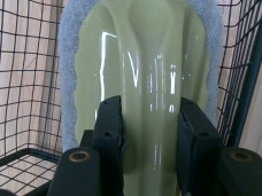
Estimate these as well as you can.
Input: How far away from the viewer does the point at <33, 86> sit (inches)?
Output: 8.3 inches
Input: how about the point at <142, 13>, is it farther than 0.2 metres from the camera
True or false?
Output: false
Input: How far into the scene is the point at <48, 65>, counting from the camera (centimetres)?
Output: 20.4 centimetres
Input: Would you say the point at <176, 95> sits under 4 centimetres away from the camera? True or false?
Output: false
